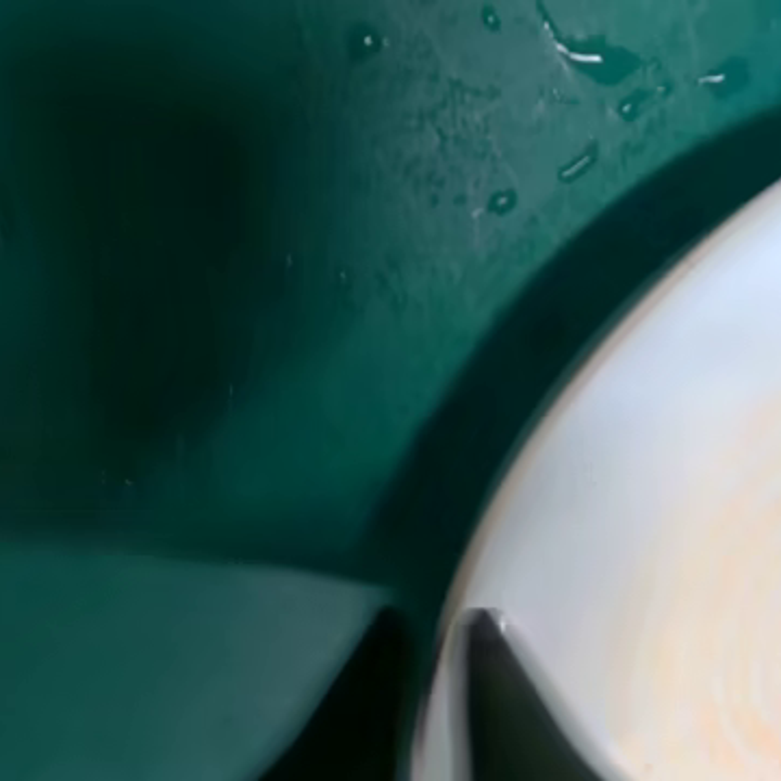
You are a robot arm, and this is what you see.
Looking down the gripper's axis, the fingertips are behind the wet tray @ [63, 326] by 1.0 cm.
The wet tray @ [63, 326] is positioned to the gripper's left.
